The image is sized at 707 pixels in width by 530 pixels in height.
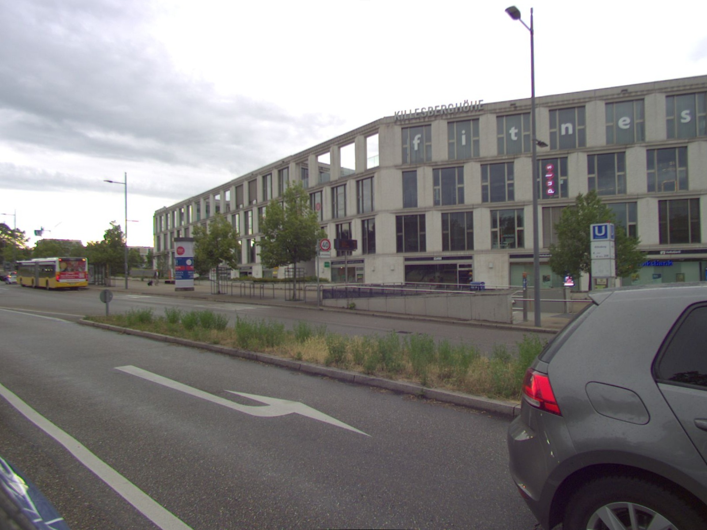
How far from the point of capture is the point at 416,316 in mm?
17500

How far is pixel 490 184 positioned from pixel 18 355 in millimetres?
35596

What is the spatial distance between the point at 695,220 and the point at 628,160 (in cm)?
653

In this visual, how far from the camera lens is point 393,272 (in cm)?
4017

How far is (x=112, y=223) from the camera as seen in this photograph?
46212 mm

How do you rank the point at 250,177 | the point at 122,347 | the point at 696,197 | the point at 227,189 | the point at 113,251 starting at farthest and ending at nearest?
1. the point at 227,189
2. the point at 250,177
3. the point at 113,251
4. the point at 696,197
5. the point at 122,347

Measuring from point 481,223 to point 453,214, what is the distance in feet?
8.83

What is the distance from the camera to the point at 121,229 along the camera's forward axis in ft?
153

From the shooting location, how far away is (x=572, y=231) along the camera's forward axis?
1029 inches

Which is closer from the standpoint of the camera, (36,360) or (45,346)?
(36,360)

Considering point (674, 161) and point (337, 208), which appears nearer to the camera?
point (674, 161)

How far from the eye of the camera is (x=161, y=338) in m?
9.87

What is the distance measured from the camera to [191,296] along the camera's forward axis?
102 feet

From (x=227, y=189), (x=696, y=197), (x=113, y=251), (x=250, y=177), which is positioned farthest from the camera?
(x=227, y=189)

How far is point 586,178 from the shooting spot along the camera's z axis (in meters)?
35.0

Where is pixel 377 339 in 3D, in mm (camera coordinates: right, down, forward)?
(651, 1910, 11610)

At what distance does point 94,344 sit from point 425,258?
105 feet

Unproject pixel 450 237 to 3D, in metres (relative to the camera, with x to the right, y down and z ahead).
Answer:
(8.66, -2.41, 38.91)

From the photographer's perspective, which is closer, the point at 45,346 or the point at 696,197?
the point at 45,346

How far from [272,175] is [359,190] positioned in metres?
17.1

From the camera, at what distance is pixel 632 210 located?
115 ft

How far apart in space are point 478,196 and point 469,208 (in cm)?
120

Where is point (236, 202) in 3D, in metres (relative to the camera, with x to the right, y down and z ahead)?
(-17.32, -9.00, 66.06)
